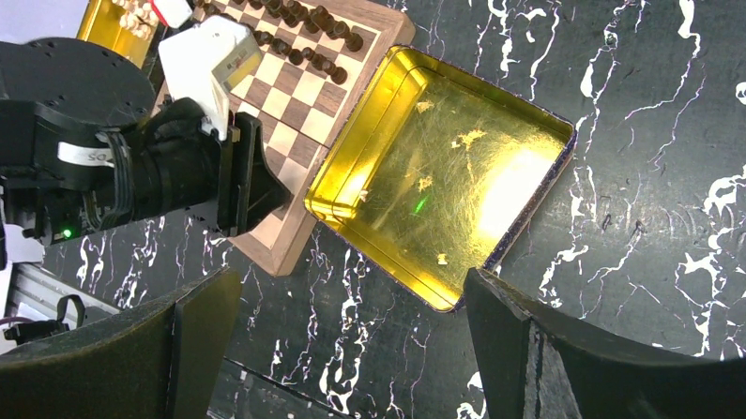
Would you say the gold tray at column 450, row 154 is left or right of the gripper? From what I can see, right.
how far do the fingers have to go forward to get to the gold tray at column 450, row 154 Approx. 0.203 metres.
Is the board at column 301, row 105 left or right of the gripper, and by how much? My estimate is 0.059 metres to the left.
In a straight line, how far is the dark brown wooden chessmen at column 354, row 41 from the fingertips? Around 0.308 metres, I'd say.
What's the along-axis gap between the gripper tips and the board at column 301, row 105? 0.284 metres or so.
